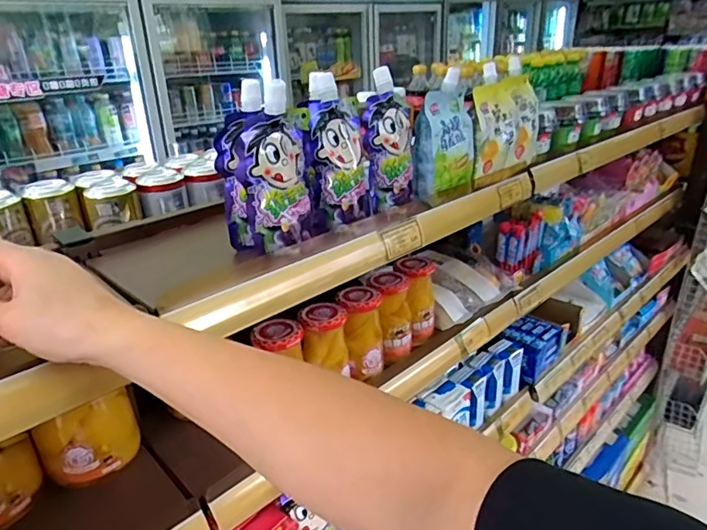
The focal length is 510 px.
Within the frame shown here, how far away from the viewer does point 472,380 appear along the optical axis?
0.801 meters

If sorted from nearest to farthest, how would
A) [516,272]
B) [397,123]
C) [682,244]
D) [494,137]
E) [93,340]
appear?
[93,340] → [397,123] → [494,137] → [516,272] → [682,244]

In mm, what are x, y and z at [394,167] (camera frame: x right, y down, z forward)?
(47, -112, 580)

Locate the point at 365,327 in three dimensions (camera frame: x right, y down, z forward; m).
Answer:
(0.015, 0.081, 0.652)

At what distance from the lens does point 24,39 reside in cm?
169.9

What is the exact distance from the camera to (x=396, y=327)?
69.0 centimetres

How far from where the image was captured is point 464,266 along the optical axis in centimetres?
89.5

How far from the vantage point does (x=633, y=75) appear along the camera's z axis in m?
1.457

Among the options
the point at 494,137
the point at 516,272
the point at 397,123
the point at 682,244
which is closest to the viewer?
the point at 397,123

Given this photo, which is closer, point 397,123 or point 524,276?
point 397,123

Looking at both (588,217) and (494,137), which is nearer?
(494,137)

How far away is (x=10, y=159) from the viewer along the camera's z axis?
172.7cm

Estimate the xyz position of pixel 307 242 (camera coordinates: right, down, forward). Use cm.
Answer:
(-4.7, -2.3, 52.0)

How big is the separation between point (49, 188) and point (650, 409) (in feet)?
5.999

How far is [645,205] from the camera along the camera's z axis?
123.5 centimetres

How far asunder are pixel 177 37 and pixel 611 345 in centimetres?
191.3

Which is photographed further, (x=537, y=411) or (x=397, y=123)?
(x=537, y=411)

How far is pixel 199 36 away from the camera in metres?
2.096

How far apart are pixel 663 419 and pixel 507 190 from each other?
1.393 m

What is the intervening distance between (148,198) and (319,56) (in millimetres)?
2060

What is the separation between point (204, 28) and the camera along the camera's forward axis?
6.923ft

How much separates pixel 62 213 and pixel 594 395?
1170 mm

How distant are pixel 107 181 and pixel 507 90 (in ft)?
1.832
